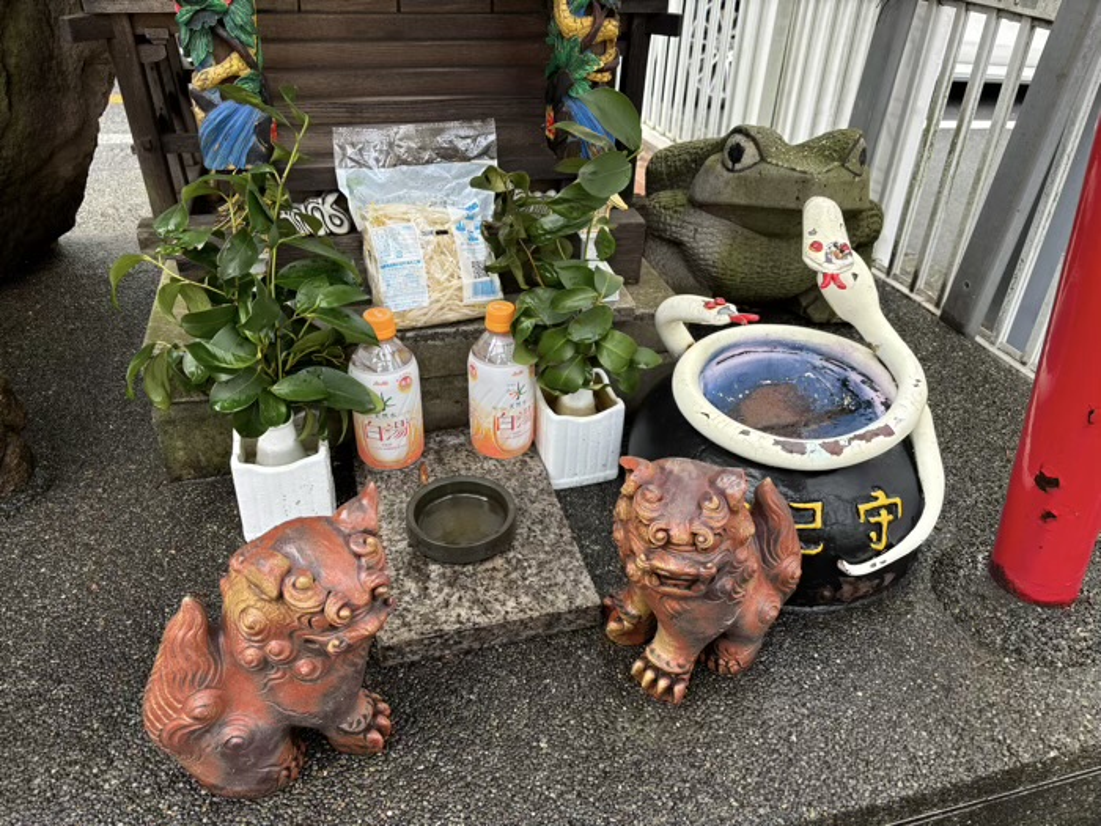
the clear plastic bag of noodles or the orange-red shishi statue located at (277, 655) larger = orange-red shishi statue
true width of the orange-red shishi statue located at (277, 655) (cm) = 27
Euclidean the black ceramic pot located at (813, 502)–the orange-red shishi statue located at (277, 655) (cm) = 73
